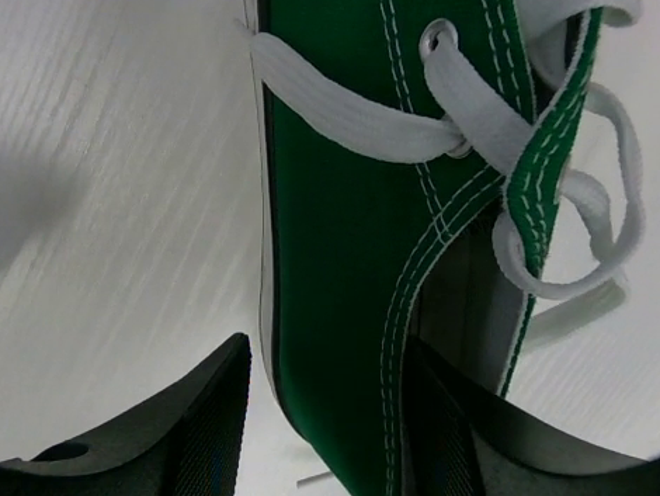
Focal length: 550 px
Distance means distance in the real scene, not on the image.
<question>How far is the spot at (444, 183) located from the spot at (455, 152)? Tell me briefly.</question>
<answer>Best guess: 0.7 cm.</answer>
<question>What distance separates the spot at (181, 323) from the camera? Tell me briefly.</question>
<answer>I'd estimate 17.8 cm.</answer>
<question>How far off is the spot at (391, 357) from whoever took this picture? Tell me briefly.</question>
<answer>The depth is 12.8 cm.</answer>
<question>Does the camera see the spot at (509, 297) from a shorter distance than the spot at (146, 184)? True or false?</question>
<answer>True.</answer>
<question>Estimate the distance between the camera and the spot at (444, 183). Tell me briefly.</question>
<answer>I'd say 11.4 cm.</answer>
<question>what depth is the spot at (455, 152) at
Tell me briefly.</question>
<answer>Somewhere near 10.9 cm.</answer>
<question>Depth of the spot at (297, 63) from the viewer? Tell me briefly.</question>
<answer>12.1 cm, roughly.</answer>
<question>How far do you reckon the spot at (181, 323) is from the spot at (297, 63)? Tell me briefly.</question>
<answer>They're about 9.5 cm apart.</answer>
